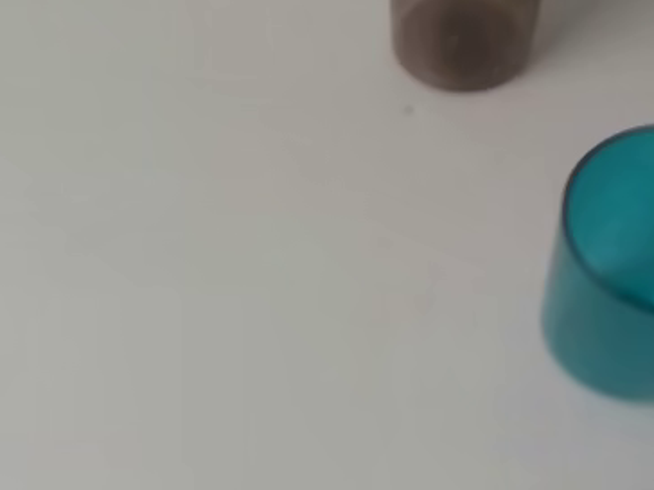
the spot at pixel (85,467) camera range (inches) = 16.2
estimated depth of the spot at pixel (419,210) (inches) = 18.1
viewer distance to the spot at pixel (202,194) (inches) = 18.4
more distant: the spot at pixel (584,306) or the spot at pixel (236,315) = spot at pixel (236,315)
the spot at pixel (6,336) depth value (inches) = 17.2
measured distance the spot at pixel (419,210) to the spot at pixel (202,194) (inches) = 3.7
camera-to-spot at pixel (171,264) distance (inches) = 17.8
